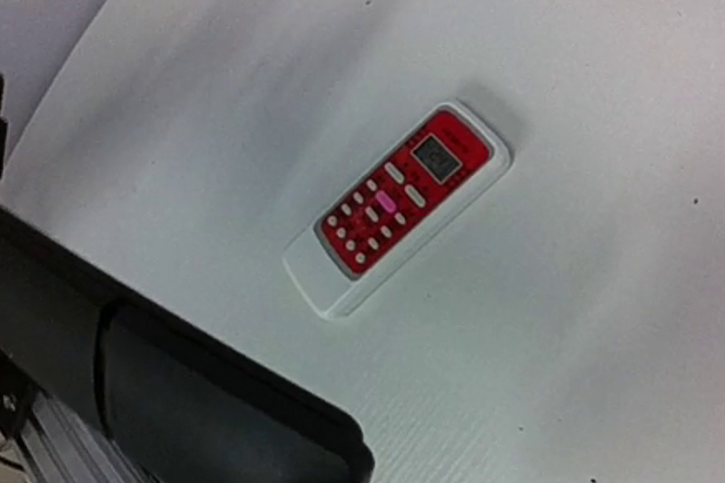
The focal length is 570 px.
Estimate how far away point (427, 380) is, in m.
0.29
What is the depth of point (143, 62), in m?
0.44
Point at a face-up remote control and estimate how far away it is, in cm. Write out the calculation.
Position in the image: (440, 168)
Endpoints: (302, 293), (485, 127)
Size in pixels = √((485 - 302)² + (293 - 127)²) = 247 px
Actual size ≈ 13.2 cm
Depth = focal length × actual size / size in pixels = 570 × 13.2 / 247 = 30.5 cm
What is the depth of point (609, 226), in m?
0.26
